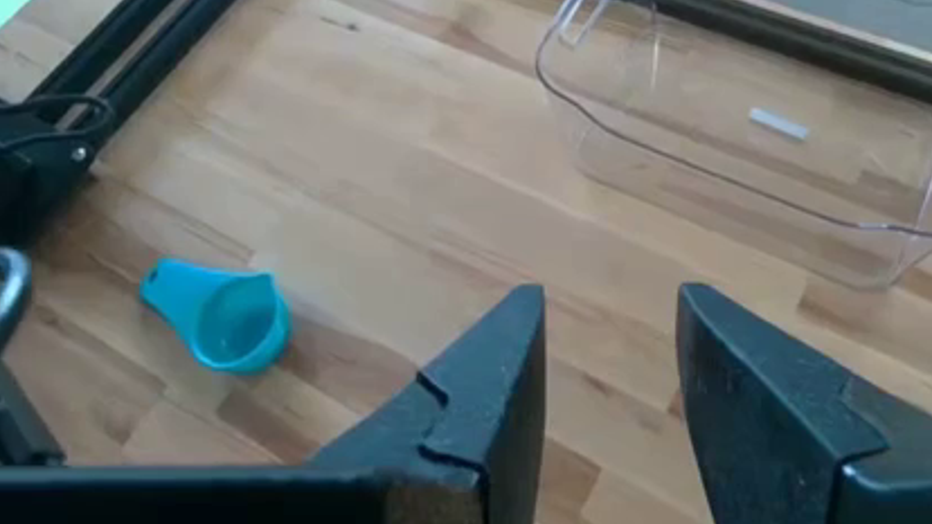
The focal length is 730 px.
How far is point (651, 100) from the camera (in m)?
0.532
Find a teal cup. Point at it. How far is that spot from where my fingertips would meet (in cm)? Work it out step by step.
Where the fingertips would meet: pixel (620, 313), depth ~ 10.9 cm
Teal cup: pixel (221, 318), depth ~ 47.2 cm
Forward = object depth - fingertip depth = 47.2 - 10.9 = 36.3 cm
Right of the fingertips ~ -22.3 cm
Down from the fingertips ~ 6.5 cm
Distance = sqrt(forward**2 + right**2 + down**2) = sqrt(36.3**2 + (-22.3)**2 + 6.5**2) = 43.1 cm
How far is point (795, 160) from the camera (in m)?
0.496
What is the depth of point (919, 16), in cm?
52.4
